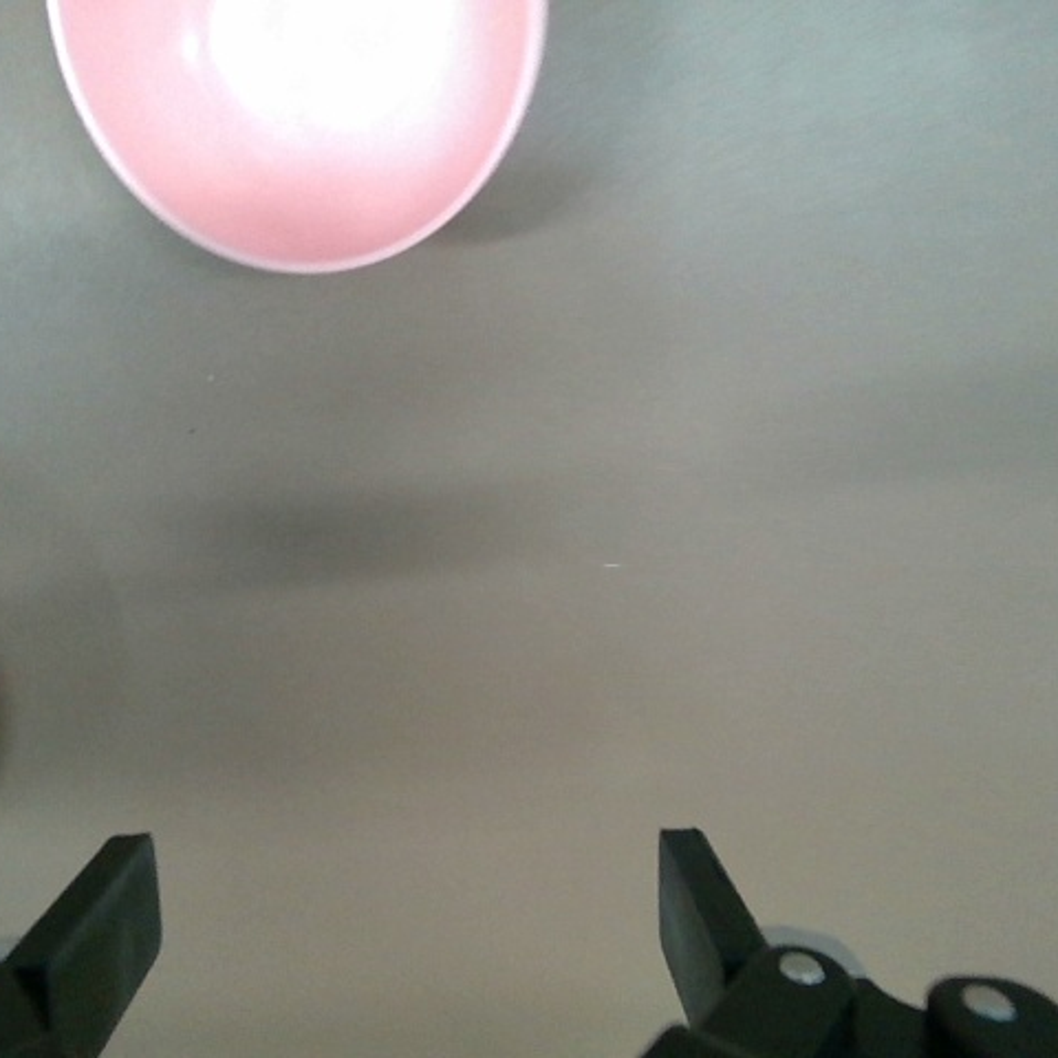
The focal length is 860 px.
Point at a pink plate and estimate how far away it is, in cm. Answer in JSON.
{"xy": [298, 133], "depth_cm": 28.3}
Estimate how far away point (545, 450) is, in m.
0.330
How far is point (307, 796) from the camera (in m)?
0.411
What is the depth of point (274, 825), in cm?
42.0
